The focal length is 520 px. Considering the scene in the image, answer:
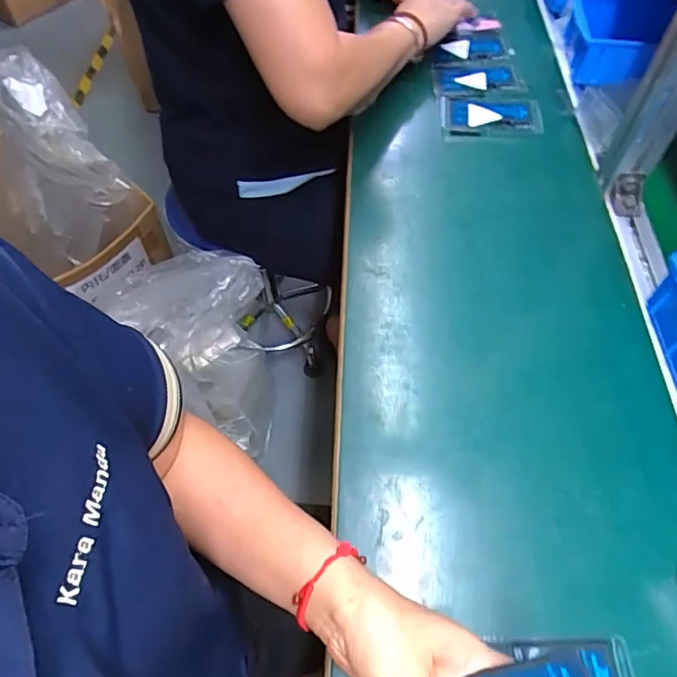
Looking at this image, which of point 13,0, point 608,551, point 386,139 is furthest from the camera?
point 13,0

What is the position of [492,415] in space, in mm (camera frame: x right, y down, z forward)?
(136, 68, 457)

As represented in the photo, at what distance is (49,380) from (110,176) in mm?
978

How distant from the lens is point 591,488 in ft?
1.390

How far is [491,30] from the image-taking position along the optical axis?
0.741 meters

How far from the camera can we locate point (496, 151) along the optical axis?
0.646 m

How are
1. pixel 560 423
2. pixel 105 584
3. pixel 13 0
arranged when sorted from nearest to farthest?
pixel 105 584, pixel 560 423, pixel 13 0

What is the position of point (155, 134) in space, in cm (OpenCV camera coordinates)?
(-71.8, -79.9, 201.7)

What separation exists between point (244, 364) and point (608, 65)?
763 mm

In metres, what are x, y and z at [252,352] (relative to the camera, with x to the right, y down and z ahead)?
(-0.179, 0.030, 1.073)

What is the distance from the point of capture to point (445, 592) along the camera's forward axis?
385mm

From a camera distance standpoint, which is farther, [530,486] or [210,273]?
[210,273]

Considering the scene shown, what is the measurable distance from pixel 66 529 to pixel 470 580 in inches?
11.46

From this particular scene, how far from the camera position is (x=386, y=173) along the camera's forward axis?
2.138 feet

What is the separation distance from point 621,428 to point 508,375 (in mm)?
103

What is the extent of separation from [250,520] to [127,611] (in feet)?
0.412

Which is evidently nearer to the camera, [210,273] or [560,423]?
[560,423]

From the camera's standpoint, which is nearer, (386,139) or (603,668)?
(603,668)

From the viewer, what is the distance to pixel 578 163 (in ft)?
2.037

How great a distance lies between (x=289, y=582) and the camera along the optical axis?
340 mm

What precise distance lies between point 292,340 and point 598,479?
895 mm

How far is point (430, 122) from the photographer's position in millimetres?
688

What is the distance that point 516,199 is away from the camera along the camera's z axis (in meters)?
0.602
